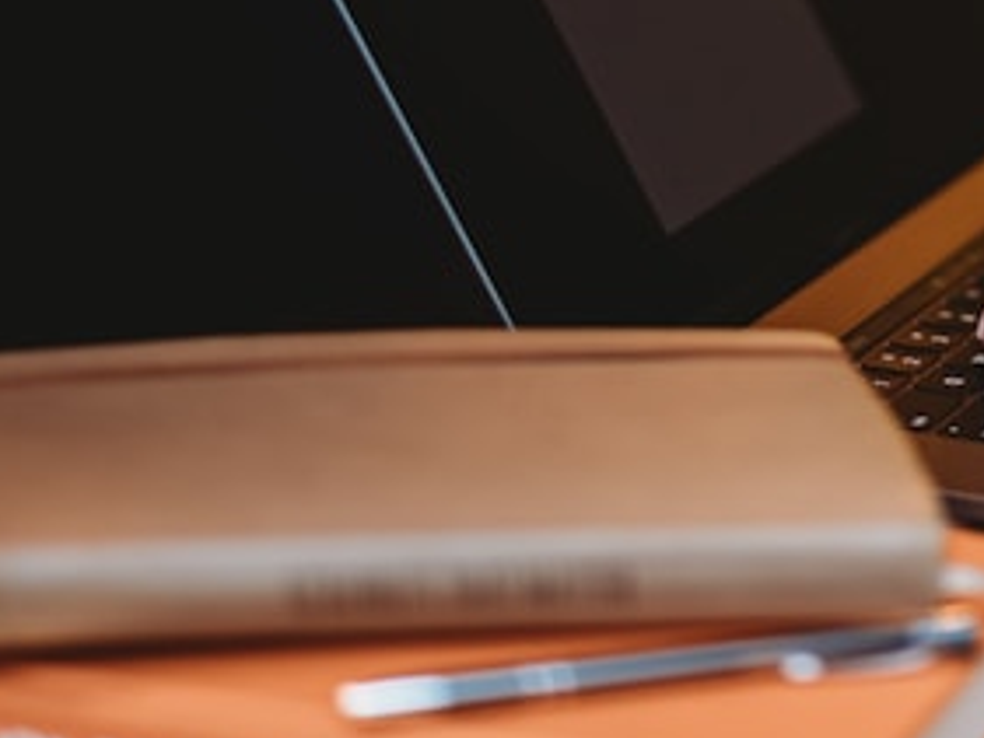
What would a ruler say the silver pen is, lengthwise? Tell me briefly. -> Roughly 12.8 cm at its longest.
